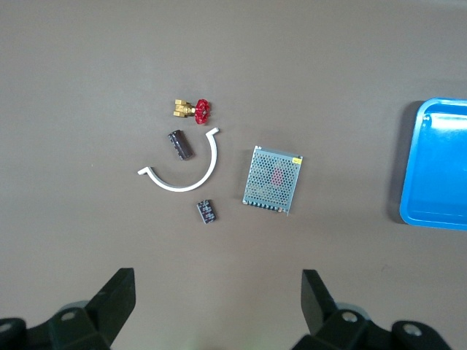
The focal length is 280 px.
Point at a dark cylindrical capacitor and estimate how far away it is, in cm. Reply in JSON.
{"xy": [177, 138], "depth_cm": 59.8}
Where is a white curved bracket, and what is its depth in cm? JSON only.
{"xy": [209, 134], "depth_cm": 59.5}
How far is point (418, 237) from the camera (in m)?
0.628
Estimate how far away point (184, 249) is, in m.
0.660
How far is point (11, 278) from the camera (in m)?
0.694
